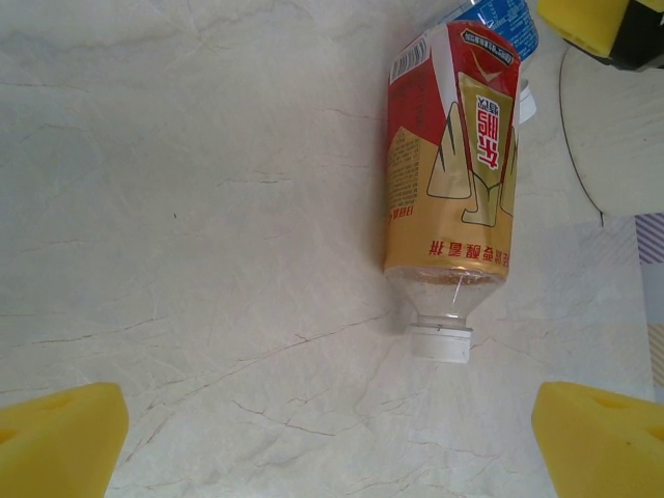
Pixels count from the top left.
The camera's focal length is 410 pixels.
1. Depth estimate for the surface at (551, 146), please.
~415 millimeters
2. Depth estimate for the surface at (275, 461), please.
~183 millimeters
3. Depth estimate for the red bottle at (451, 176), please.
~199 millimeters
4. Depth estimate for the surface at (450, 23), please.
~214 millimeters
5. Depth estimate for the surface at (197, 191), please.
~175 millimeters
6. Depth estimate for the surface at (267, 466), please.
~180 millimeters
